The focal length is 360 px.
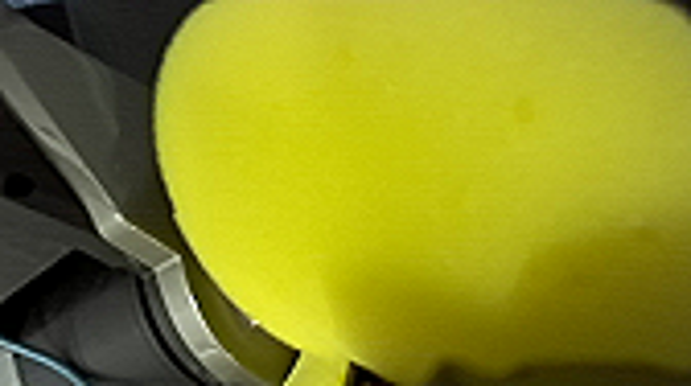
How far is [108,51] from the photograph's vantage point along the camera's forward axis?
0.329 metres

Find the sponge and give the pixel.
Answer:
[433, 178]

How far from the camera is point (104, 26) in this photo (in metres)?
0.330
